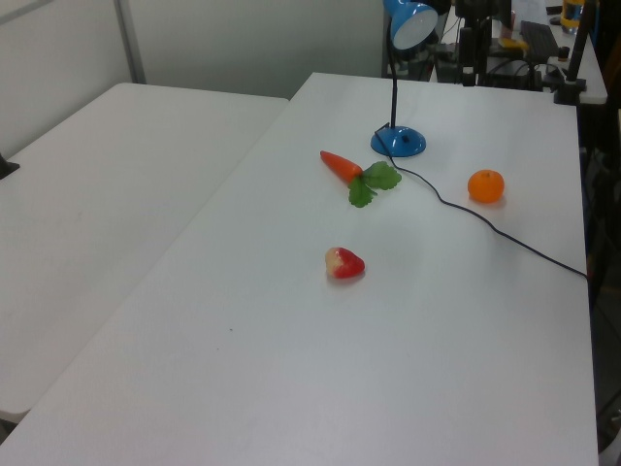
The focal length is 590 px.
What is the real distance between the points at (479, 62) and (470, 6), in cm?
13.9
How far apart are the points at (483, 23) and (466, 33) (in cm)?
7.5
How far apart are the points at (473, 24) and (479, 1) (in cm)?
3.8
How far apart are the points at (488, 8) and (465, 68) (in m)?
0.102
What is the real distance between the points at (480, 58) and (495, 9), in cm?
11.8
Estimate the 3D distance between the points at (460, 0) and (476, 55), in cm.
9.6
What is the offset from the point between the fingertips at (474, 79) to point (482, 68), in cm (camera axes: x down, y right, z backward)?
-2.7, 2.2, -2.8
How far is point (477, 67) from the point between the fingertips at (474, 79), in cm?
4.5
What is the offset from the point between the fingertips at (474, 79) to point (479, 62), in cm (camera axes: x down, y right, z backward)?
-3.7, 1.6, -2.5
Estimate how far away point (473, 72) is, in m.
1.030
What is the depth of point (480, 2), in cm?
98.6
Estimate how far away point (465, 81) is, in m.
1.037
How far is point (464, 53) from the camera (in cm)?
102.5
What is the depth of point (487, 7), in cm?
99.1
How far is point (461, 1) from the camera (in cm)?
100.1
